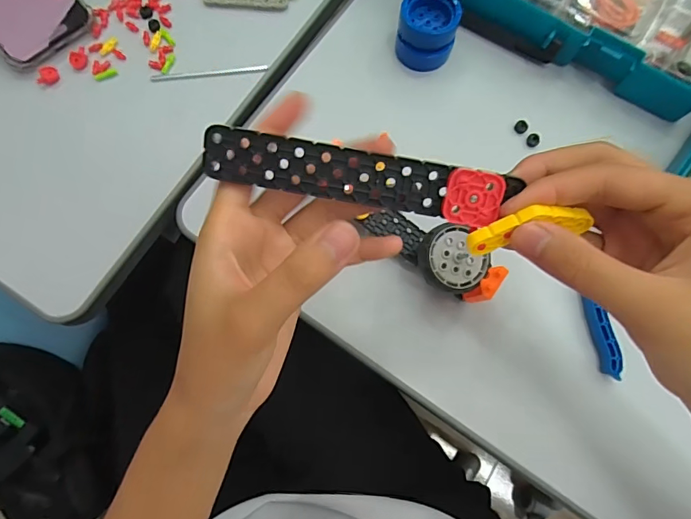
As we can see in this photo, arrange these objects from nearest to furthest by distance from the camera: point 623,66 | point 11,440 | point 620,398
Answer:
point 620,398, point 623,66, point 11,440

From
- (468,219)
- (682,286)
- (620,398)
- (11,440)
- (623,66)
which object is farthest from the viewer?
(11,440)

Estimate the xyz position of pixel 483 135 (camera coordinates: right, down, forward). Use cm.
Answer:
(11.7, -10.5, 38.7)

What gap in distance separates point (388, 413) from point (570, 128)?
1.052 feet

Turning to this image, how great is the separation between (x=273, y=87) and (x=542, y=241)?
27.8 cm

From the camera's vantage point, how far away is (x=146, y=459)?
0.238 metres

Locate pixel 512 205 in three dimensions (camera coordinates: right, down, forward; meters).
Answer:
(0.075, -0.024, 0.204)

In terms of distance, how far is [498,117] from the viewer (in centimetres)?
38.9

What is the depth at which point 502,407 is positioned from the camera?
0.333 metres

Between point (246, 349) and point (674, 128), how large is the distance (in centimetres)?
40.7

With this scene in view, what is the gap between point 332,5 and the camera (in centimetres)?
41.2

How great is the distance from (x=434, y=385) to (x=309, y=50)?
0.301 meters

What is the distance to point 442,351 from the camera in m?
0.343

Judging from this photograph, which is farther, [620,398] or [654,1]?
[654,1]

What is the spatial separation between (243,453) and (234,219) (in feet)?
0.875

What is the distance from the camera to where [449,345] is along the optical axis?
0.345 meters

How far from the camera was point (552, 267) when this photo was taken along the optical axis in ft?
0.635

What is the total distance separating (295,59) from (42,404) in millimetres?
479

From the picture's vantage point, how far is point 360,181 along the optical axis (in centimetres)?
21.5

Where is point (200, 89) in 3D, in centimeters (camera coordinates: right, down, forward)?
(-12.8, -15.0, 40.3)

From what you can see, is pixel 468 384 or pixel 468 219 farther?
pixel 468 384

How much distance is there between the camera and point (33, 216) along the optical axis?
1.329 feet
